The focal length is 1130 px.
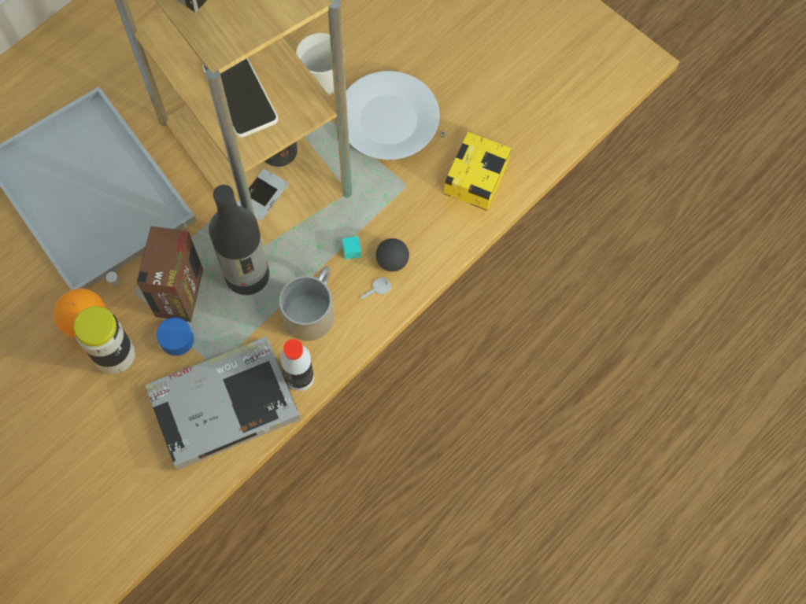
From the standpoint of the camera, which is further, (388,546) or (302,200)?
(388,546)

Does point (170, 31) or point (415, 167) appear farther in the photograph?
point (415, 167)

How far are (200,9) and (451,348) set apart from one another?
58.70 inches

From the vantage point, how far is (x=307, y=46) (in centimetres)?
198.5

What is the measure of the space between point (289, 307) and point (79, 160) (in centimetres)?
46.6

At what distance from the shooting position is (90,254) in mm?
1912

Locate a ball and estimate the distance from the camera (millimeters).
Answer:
[392, 255], 1863 millimeters

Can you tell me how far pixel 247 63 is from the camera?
1725 mm

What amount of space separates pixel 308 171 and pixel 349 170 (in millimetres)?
122

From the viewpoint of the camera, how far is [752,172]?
2.998m

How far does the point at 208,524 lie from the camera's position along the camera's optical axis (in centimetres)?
263.8

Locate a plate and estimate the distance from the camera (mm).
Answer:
(390, 115), 2018 mm

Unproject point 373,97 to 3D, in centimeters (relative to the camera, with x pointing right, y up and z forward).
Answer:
(-5.3, 36.8, 203.0)

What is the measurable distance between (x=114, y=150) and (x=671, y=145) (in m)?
1.615

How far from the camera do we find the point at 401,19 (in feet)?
6.880

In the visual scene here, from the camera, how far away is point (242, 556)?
8.573 ft

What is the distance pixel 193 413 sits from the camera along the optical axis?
1786mm

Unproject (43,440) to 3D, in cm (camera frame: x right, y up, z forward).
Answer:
(-57.3, -22.0, 179.7)

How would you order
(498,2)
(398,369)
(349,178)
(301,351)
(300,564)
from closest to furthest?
(301,351) → (349,178) → (498,2) → (300,564) → (398,369)
